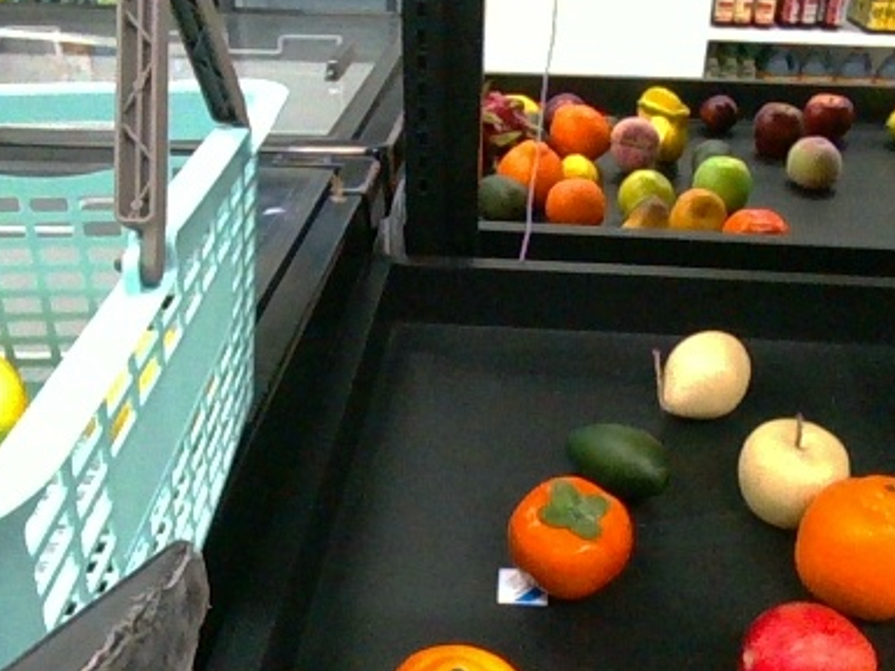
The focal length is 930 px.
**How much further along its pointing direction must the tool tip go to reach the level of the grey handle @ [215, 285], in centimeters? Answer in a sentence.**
Along the gripper's pointing direction, the grey handle @ [215, 285] lies ahead of the fingertips by 30 cm.

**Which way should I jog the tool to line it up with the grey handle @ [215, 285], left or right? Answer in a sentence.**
In this image, the grey handle @ [215, 285] sits on the gripper's left.

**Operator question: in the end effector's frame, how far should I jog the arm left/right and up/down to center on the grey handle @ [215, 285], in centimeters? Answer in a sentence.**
Aligning the claw with the grey handle @ [215, 285] in the gripper's frame takes 13 cm to the left and 10 cm down.

